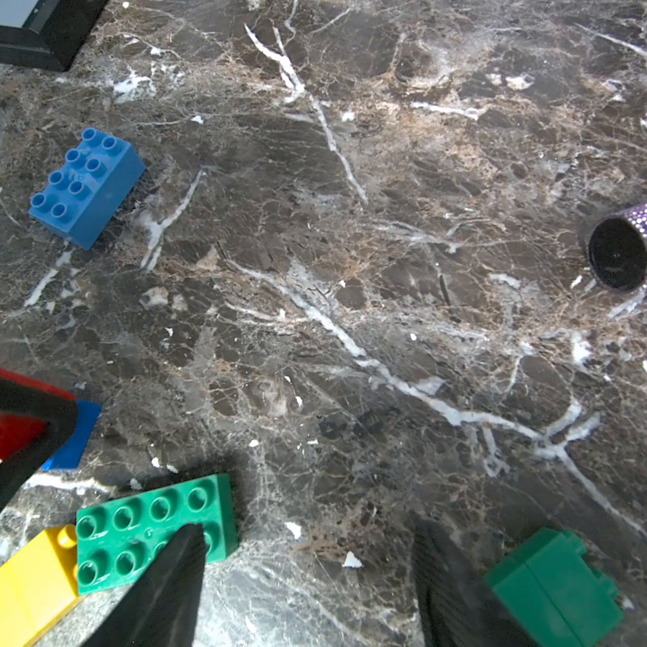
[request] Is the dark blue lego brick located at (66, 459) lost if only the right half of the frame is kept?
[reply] yes
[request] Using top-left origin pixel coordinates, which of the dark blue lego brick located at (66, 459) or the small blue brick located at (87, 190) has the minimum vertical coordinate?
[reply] the small blue brick
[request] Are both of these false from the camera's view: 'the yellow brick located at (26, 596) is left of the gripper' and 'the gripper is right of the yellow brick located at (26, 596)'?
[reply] no
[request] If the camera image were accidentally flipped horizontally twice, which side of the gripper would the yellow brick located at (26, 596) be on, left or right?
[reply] left
